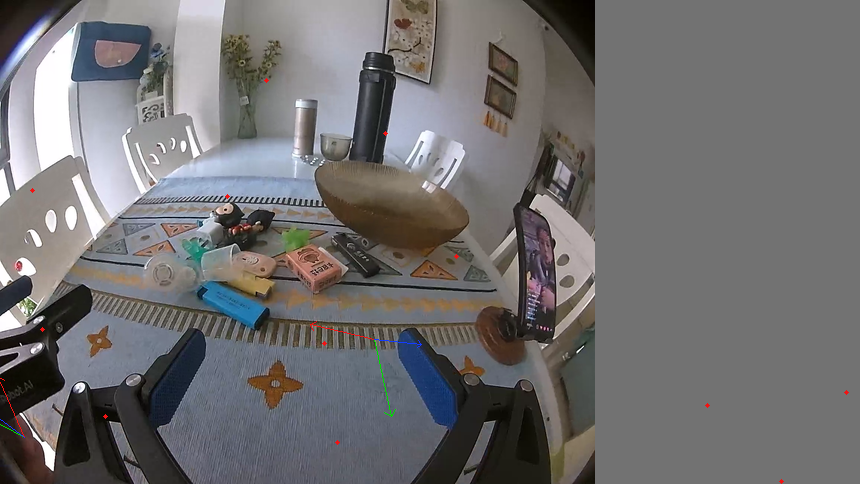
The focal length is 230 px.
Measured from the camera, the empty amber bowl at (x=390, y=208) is 0.41 metres away.
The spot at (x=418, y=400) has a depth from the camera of 0.16 metres.
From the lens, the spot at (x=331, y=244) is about 0.32 metres away.
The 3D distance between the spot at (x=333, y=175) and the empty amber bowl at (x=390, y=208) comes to 0.13 metres.
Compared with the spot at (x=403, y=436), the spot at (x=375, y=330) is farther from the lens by 0.08 metres.
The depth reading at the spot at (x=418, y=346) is 0.09 metres.
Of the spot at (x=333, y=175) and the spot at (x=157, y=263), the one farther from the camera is the spot at (x=333, y=175).
